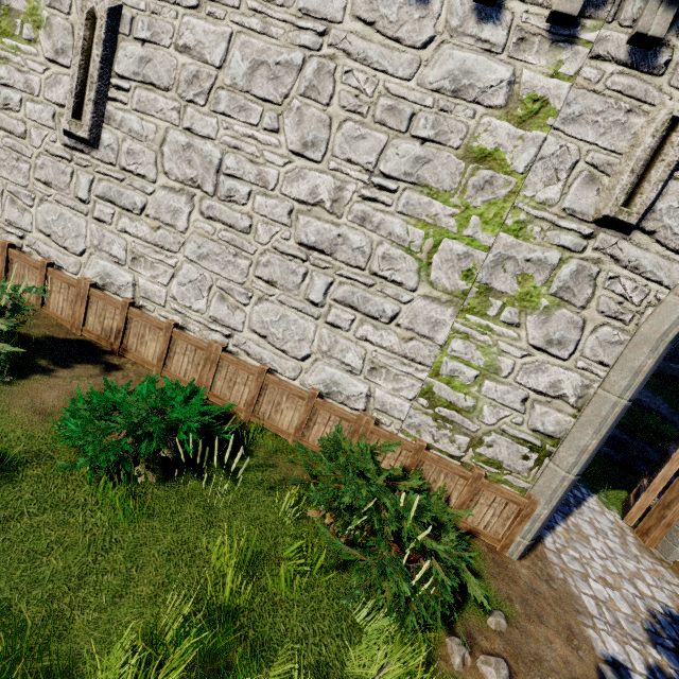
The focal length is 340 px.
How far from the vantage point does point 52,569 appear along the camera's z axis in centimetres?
313

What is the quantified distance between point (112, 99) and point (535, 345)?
824cm

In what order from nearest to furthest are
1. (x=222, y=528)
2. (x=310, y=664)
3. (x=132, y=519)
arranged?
(x=310, y=664) → (x=132, y=519) → (x=222, y=528)

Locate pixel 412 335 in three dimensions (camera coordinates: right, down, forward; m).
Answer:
(1.19, -0.06, 5.56)

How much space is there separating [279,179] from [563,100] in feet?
13.6

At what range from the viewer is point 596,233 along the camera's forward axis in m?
4.68

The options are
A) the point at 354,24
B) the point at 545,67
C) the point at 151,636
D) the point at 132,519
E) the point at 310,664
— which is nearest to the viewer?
the point at 151,636

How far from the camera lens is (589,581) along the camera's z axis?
582cm

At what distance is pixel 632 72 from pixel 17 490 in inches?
344

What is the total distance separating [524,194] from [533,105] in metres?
1.14

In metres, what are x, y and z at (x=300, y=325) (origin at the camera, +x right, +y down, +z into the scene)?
(-0.68, -0.25, 5.98)

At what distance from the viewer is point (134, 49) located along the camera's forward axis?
573 cm

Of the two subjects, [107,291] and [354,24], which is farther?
[107,291]

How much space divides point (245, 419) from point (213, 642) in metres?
3.68

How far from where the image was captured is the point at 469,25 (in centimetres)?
459

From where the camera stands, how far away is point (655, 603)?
5.97 m

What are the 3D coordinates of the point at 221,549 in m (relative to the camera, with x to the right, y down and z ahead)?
(-1.26, 2.24, 3.62)

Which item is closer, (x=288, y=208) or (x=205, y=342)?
(x=288, y=208)

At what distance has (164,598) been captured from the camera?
3.25 metres

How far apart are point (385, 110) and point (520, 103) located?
1.83 meters

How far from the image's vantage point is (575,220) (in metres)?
4.70

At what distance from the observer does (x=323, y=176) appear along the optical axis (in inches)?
213

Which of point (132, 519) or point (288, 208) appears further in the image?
point (288, 208)
